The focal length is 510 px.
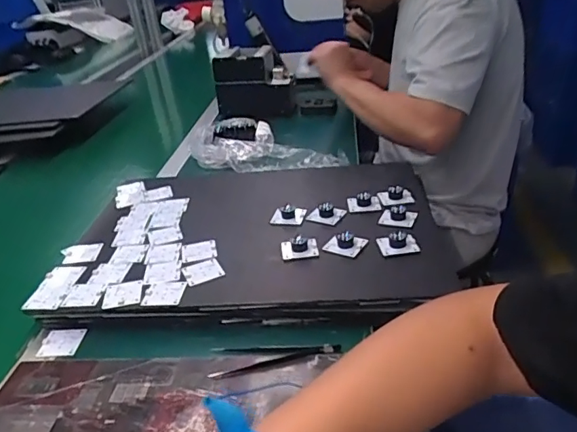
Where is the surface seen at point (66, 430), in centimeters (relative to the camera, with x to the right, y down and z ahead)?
(-20.5, 19.8, 46.8)

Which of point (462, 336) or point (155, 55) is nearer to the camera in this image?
point (462, 336)

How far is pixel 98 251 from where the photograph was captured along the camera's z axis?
26.71 inches

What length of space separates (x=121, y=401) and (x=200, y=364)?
83 mm

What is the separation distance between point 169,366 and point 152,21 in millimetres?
2178

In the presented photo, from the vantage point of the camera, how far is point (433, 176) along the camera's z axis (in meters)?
0.99

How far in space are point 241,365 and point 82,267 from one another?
25.7 centimetres

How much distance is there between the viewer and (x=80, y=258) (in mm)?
670

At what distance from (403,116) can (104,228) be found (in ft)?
1.63

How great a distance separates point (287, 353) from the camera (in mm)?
523

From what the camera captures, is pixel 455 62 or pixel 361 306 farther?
pixel 455 62

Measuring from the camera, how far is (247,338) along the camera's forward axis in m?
0.55

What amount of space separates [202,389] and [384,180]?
0.50 meters

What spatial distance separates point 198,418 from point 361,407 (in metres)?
0.19

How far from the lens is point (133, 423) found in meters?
0.47

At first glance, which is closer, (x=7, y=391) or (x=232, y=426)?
(x=232, y=426)

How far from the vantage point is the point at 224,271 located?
60.7cm

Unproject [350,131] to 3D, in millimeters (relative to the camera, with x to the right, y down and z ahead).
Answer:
(164, -224, 1338)

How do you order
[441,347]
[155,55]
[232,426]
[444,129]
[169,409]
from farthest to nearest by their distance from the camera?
[155,55] > [444,129] > [169,409] > [441,347] > [232,426]

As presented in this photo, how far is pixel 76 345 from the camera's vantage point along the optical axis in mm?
566

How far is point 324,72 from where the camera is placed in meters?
1.03

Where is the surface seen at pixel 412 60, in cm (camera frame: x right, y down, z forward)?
(21.4, -26.8, 87.4)

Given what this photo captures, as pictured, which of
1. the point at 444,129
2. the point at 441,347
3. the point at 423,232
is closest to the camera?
the point at 441,347
